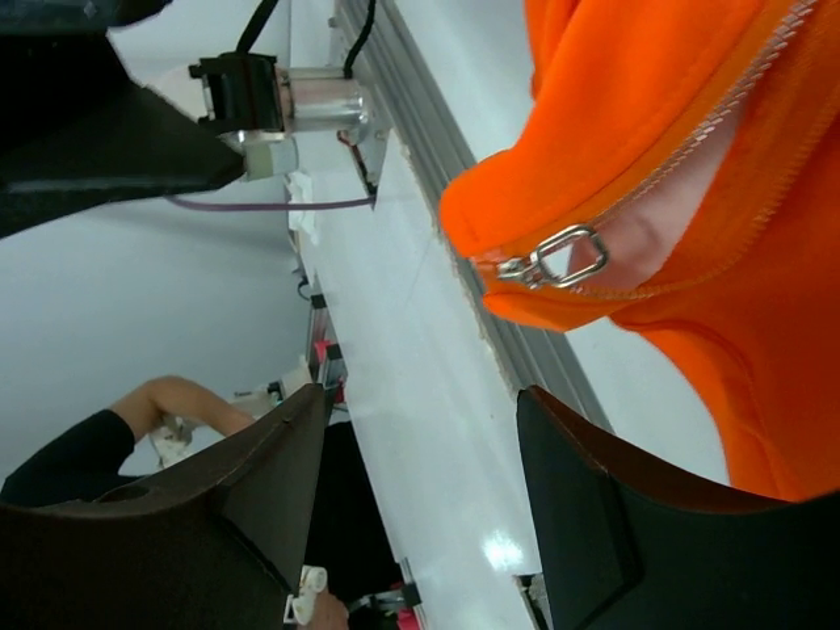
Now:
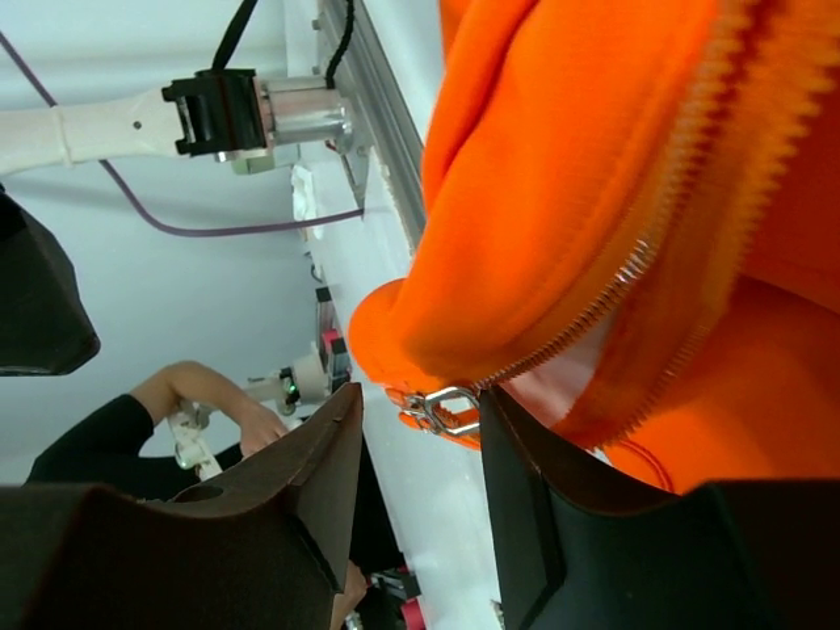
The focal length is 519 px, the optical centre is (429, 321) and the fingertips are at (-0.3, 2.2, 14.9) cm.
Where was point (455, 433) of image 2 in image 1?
[563, 286]
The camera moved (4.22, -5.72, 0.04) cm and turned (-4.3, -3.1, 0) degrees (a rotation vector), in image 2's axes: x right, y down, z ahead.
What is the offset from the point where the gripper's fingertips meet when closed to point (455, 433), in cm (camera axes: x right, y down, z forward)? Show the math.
Same point in image 1: (563, 286)
Lens distortion: small
Corrected for the turn = (563, 286) rotated by (4.3, 3.1, 0) degrees = (595, 246)
Shift in y = 246 − 433 = -187 px
Pixels from centre = 246 − 321 = -75 px
Depth = (focal length × move down − pixels from centre × move ahead) ÷ shift = (519 × (-5.72) − (-75) × 0.04) ÷ (-187) = (-2968.68 − (-3)) ÷ (-187) = -2965.68 ÷ (-187) = 15.9 cm
Right of the camera = (x − centre x) × depth ÷ focal length = (455 − 429) × 15.9 ÷ 519 = 0.8 cm
Down from the camera = (y − centre y) × depth ÷ focal length = (433 − 321) × 15.9 ÷ 519 = 3.4 cm
Offset = (right, down, depth) − fingertips = (0.8, 3.4, 15.9) − (-0.3, 2.2, 14.9) = (1.1, 1.2, 1.0) cm
Between the fingers? maybe
